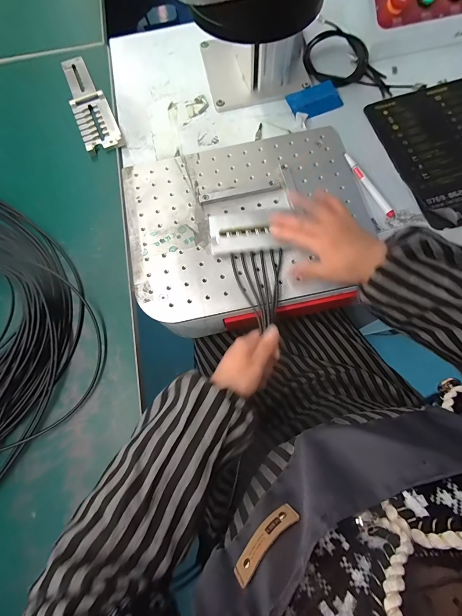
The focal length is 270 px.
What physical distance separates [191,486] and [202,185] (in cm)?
38.7

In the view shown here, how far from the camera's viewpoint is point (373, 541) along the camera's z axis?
18.1cm

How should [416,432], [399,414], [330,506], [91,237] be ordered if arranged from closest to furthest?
[330,506] → [416,432] → [399,414] → [91,237]

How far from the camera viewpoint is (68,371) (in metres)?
0.352

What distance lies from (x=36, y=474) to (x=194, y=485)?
208mm

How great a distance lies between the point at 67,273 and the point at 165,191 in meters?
0.186

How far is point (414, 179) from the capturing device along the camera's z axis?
0.408 metres

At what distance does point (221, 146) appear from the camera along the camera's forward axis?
0.448m

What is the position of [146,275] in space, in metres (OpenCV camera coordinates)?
(-0.117, -0.045, 0.380)

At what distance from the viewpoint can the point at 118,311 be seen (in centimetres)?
38.2

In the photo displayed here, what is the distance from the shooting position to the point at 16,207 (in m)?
0.414

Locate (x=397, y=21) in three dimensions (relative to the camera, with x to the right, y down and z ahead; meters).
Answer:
(0.278, -0.478, 0.457)

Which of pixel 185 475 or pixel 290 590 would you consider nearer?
pixel 290 590

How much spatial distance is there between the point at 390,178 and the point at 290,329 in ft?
0.968

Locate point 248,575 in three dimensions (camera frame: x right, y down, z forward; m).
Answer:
(0.012, 0.181, 0.185)

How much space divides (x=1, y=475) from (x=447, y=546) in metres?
0.429

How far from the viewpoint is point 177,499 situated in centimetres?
23.7

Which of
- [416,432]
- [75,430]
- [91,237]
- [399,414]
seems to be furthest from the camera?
[91,237]

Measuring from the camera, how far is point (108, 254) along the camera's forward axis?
1.330ft

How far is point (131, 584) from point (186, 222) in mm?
389

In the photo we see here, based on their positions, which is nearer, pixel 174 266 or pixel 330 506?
pixel 330 506

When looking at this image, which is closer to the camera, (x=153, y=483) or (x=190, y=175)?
(x=153, y=483)

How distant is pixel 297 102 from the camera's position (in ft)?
1.499
